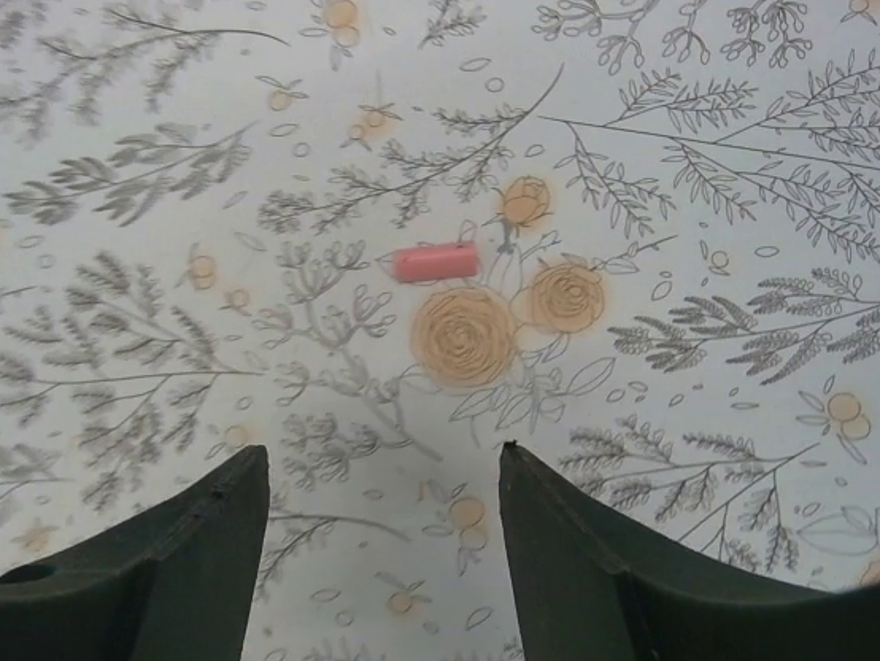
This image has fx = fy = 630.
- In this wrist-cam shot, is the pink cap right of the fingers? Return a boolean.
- true
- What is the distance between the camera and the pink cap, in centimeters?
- 24 centimeters
